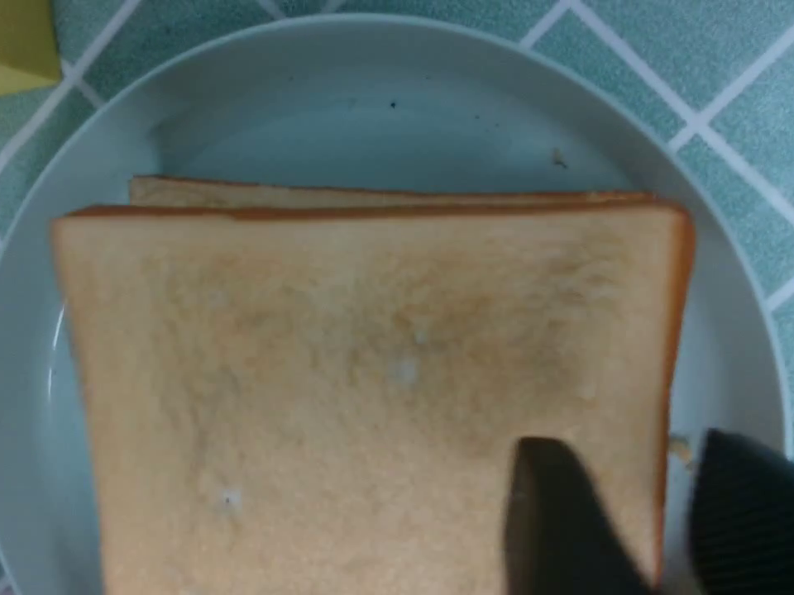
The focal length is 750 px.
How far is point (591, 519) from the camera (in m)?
0.093
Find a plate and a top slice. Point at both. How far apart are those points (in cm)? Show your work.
Plate: pixel (16, 372), depth ≈ 19.7 cm
Top slice: pixel (343, 380), depth ≈ 14.2 cm
Gap in the image plane ≈ 8.6 cm
Depth gap = 19.7 − 14.2 = 5.5 cm
Total distance = √(gap in the image plane² + depth gap²) = √(8.6² + 5.5²) = 10.2 cm
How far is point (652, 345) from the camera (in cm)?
13.8
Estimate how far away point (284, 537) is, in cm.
14.7
